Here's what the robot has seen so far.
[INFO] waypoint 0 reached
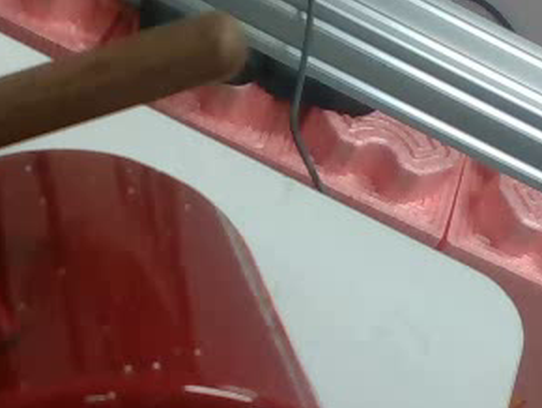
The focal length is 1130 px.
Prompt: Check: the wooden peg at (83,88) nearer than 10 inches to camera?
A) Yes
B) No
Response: A)

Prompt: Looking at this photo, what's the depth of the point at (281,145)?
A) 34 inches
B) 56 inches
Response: A)

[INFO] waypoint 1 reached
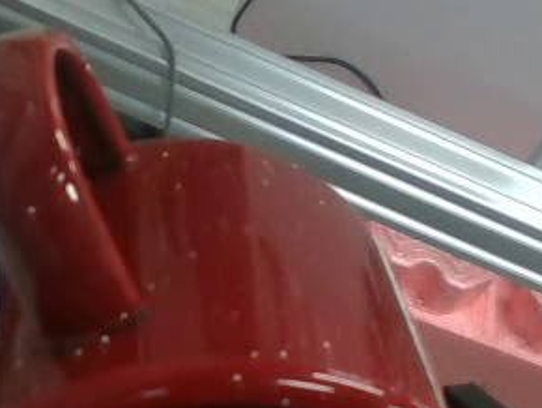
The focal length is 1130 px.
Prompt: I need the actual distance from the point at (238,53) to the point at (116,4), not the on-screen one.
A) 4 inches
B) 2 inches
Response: A)

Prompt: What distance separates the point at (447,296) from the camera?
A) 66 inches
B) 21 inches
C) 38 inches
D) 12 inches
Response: C)

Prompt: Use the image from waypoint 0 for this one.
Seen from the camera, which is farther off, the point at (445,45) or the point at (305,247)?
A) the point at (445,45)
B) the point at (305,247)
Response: A)

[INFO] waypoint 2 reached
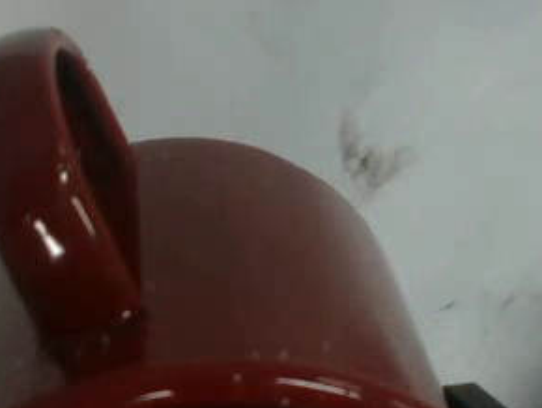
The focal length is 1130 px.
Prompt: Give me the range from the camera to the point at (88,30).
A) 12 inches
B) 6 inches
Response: A)

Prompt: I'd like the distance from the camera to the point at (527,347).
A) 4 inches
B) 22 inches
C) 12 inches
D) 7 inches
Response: C)

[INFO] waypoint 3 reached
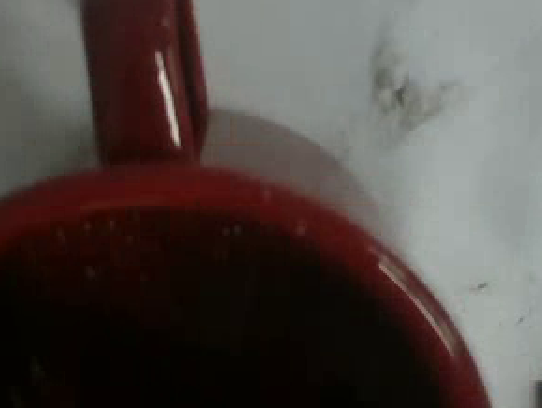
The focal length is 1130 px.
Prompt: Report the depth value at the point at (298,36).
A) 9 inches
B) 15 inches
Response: A)

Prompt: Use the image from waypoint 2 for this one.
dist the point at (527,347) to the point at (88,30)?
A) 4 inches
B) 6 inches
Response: B)

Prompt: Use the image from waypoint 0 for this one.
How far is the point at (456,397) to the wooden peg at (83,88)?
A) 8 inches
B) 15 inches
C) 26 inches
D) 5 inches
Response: B)

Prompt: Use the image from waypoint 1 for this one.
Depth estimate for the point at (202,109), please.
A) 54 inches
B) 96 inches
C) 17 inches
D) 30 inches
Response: D)

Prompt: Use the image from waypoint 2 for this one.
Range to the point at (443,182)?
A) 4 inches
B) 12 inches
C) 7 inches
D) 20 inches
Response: B)

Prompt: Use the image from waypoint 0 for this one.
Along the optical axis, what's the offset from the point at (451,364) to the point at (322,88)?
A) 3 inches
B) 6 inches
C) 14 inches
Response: C)

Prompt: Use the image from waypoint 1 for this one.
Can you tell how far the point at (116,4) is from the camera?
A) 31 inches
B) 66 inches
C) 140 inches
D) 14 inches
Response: A)

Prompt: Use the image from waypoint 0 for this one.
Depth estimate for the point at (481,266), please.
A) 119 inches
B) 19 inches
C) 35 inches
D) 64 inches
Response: C)

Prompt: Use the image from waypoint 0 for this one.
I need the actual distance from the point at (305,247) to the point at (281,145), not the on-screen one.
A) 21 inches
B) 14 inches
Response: B)

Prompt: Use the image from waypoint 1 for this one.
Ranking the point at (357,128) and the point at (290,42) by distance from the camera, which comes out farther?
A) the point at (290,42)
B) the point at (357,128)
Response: A)

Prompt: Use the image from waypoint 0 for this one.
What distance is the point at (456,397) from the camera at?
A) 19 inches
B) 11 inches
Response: A)

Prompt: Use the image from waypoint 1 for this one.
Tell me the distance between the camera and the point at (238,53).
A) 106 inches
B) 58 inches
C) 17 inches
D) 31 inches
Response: D)

